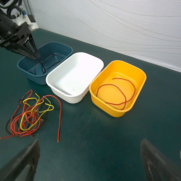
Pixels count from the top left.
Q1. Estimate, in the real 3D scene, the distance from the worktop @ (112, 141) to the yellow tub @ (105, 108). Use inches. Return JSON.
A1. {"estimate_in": 3.9}

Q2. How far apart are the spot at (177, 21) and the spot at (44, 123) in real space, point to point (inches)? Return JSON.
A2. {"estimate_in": 26.7}

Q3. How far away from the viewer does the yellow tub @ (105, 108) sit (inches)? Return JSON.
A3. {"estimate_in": 13.9}

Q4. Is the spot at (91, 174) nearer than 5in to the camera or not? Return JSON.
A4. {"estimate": false}

